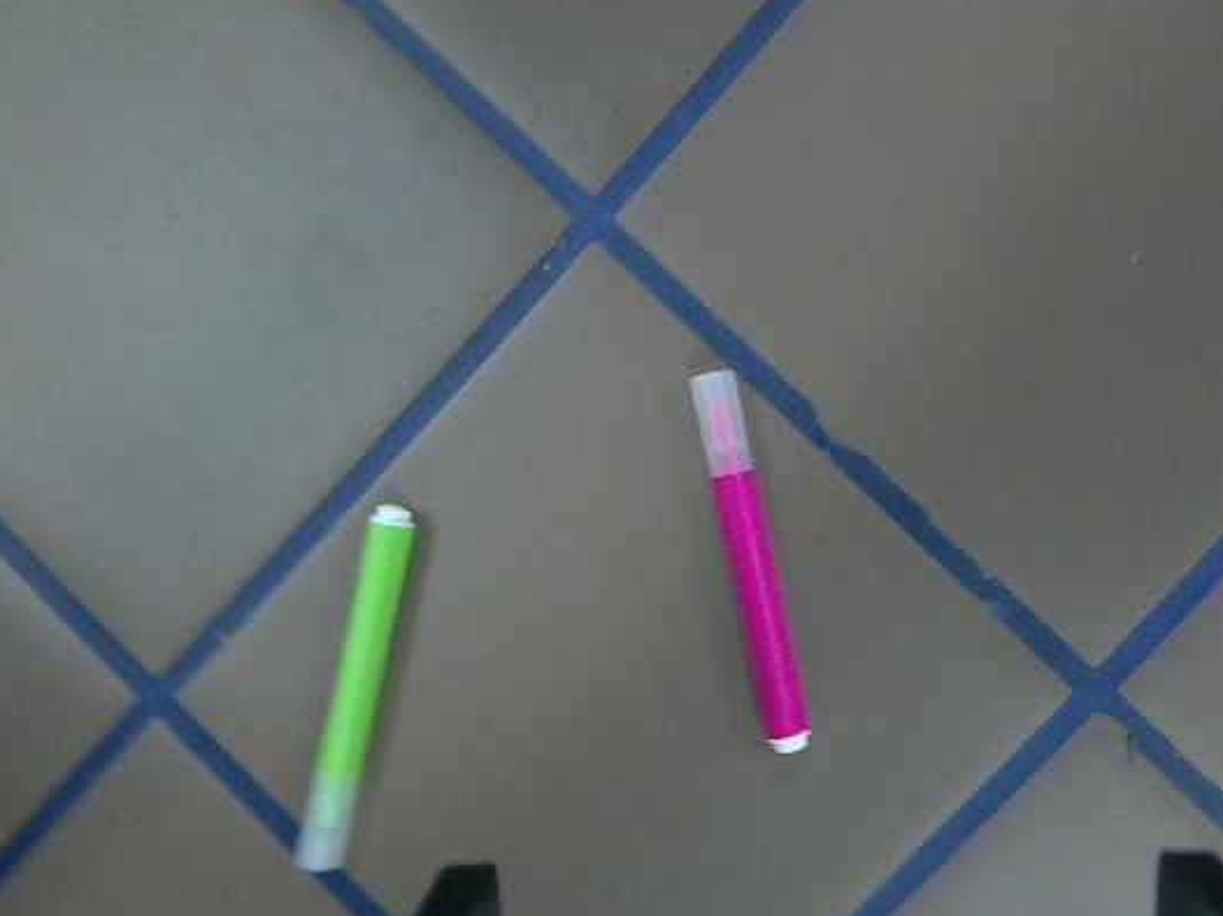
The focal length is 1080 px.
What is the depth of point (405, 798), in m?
0.388
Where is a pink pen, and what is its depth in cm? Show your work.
Position in the image: (714, 389)
Edges: (712, 372), (791, 752)
Apparent size = √((791 - 712)² + (752 - 372)²) = 388 px
Real size ≈ 13.2 cm
Depth = focal length · real size / apparent size = 1080 · 13.2 / 388 = 36.7 cm
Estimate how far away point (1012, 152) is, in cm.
36.3
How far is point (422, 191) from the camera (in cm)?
38.6
